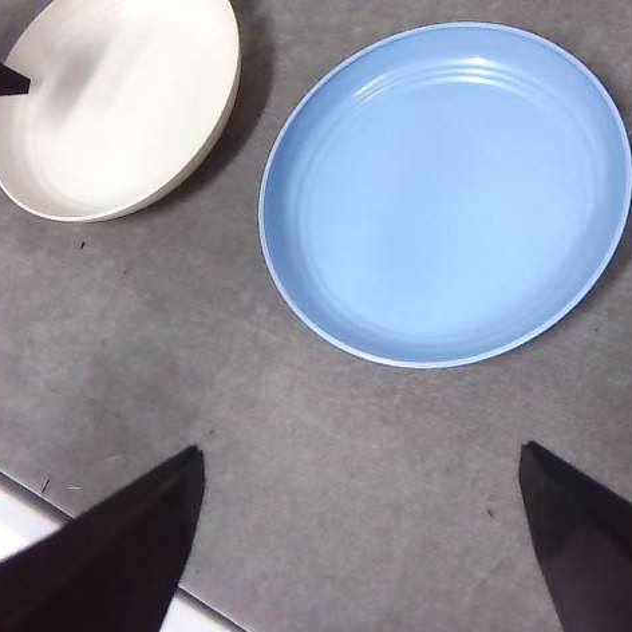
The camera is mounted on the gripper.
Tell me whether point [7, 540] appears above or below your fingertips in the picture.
Point [7, 540] appears below the fingertips in the picture.
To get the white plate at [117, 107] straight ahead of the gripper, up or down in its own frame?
Go up.
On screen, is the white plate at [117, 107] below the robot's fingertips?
No.
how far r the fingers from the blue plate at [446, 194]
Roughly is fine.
My estimate: 25 cm.
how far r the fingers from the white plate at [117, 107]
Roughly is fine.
My estimate: 39 cm.
